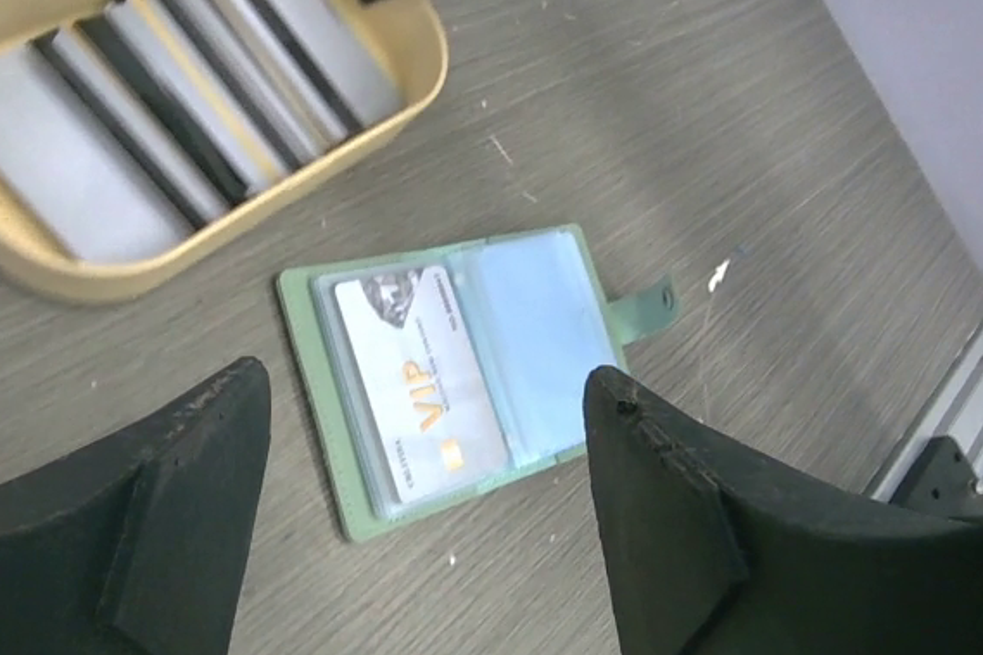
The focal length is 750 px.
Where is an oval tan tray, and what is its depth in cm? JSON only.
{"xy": [7, 6], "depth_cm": 24.7}
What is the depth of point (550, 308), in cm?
33.7
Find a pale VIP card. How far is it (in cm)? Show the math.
Position in the image: (444, 446)
Endpoints: (388, 273), (457, 487)
Size in pixels = √((457 − 388)² + (487 − 273)²) = 225 px
Real size ≈ 8.7 cm
Distance from the camera = focal length × real size ÷ size in pixels = 750 × 8.7 ÷ 225 = 29.0 cm
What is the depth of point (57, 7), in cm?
26.2
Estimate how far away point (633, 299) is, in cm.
36.6
